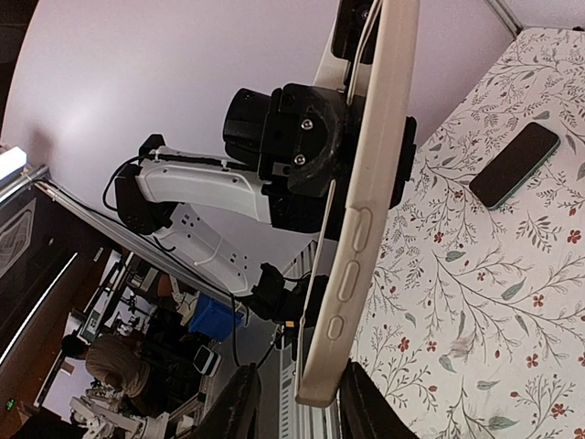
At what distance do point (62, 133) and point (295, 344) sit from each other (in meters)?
0.753

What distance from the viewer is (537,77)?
371mm

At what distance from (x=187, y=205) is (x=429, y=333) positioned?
1.254 ft

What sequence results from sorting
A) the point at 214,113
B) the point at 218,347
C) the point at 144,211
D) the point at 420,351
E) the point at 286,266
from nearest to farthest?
the point at 420,351 → the point at 144,211 → the point at 214,113 → the point at 286,266 → the point at 218,347

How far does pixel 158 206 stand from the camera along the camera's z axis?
412mm

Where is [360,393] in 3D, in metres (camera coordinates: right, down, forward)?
(0.018, 0.047, 0.072)

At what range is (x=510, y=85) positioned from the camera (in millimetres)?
426

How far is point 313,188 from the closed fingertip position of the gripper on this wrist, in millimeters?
112

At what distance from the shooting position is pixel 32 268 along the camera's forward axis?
369.3cm

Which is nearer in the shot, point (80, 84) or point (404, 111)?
point (404, 111)

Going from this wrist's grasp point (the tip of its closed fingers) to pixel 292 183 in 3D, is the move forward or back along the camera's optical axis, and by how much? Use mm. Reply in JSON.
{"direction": "forward", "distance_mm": 93}

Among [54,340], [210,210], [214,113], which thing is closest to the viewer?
[214,113]

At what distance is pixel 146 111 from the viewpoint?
0.613 m

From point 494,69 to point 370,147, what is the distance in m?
0.624

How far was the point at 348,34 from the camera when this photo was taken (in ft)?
0.558

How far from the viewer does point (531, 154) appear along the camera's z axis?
325 millimetres

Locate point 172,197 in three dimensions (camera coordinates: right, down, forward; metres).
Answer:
(-0.154, -0.026, 0.375)

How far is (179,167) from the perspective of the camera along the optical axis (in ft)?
1.181

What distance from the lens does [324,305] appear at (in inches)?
3.35

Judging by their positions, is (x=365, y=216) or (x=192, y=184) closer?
(x=365, y=216)

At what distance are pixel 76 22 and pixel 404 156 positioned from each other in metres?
0.752

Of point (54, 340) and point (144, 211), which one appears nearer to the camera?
point (144, 211)

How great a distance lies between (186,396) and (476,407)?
3.572m

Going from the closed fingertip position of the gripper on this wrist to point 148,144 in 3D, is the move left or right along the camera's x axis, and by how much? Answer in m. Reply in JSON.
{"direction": "left", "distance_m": 0.200}

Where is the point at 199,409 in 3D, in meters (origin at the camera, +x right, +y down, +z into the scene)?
(-0.275, 0.559, 0.766)

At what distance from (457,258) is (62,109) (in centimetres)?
88.0

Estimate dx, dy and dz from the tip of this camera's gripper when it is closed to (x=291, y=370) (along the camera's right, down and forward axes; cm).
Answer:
(-0.6, 23.5, 44.6)
